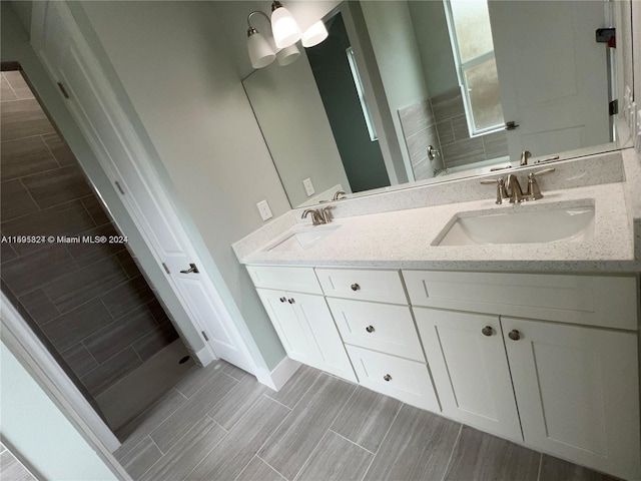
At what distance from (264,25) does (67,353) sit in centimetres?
302

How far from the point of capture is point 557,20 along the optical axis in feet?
3.32

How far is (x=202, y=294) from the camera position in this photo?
80.9 inches

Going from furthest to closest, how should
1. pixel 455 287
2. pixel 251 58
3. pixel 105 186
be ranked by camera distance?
1. pixel 105 186
2. pixel 251 58
3. pixel 455 287

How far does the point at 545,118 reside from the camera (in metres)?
1.15

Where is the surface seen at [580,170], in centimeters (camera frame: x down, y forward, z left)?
(-26, 111, -96)

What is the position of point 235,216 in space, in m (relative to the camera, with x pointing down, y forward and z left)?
(-0.14, 1.80, 0.51)

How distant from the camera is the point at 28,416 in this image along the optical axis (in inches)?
35.3

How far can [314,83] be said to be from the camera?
5.65 ft

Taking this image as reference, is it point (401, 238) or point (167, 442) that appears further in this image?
point (167, 442)

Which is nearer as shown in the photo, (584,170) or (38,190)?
(584,170)

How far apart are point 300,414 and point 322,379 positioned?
277 millimetres

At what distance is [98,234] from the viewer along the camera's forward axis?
2.71 metres

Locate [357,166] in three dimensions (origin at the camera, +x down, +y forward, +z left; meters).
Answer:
(-0.43, 1.75, -0.21)

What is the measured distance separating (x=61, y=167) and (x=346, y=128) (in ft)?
8.06

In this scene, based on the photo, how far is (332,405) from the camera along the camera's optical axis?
176 cm

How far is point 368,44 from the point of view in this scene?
4.72 ft

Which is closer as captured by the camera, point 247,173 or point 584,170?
point 584,170

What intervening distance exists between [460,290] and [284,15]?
1484 millimetres

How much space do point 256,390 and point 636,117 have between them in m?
2.27

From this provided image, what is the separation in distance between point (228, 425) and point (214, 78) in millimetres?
2097

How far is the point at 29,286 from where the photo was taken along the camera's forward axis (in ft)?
7.88

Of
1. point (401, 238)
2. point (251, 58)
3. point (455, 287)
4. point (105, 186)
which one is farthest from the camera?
point (105, 186)
